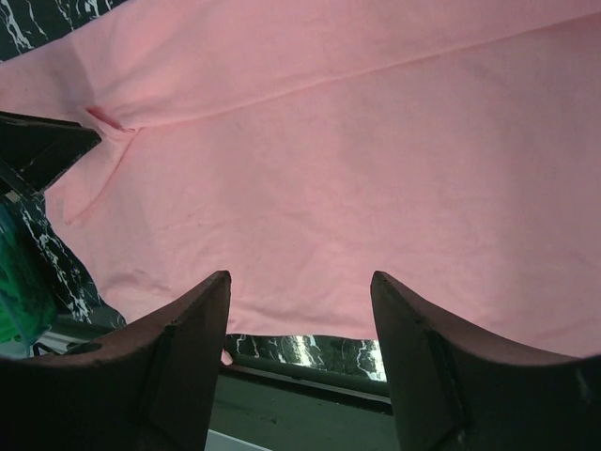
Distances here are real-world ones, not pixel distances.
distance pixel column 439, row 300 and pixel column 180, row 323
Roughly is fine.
Around 25 centimeters, point to point.
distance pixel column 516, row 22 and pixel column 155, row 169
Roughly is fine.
Around 32 centimeters, point to point.
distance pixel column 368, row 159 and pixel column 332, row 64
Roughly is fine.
Around 7 centimeters, point to point.
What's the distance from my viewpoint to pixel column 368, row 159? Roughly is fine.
Depth: 27 centimeters.
